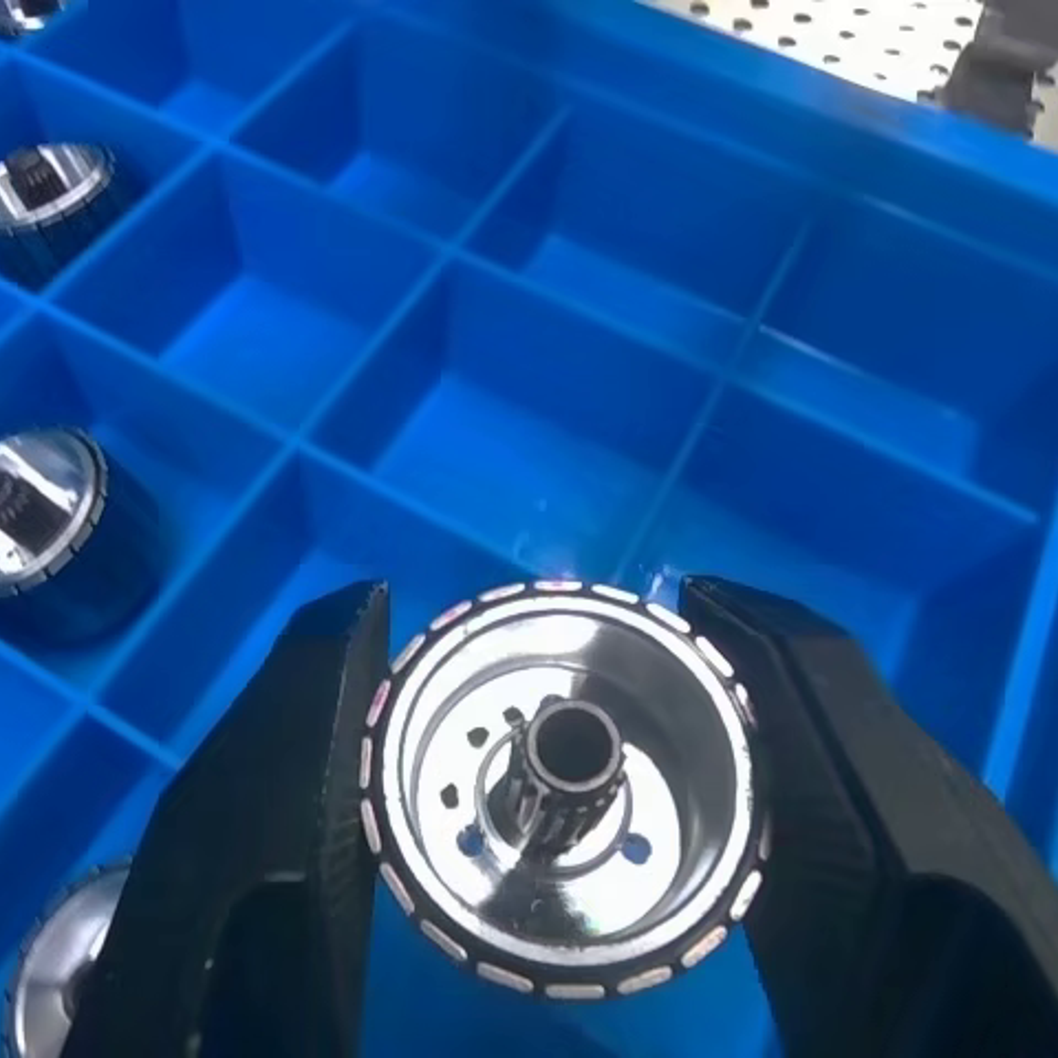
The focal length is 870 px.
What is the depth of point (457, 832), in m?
0.08
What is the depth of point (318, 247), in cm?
18.6
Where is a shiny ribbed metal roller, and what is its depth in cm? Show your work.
Position in the image: (565, 821)
Endpoints: (534, 584), (587, 1000)
Apparent span = √((587 − 534)² + (1000 − 584)²) = 419 px
Real span ≈ 3.9 cm
Depth = focal length × real span ÷ apparent span = 870 × 3.9 ÷ 419 = 8.1 cm
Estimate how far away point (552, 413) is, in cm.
18.5
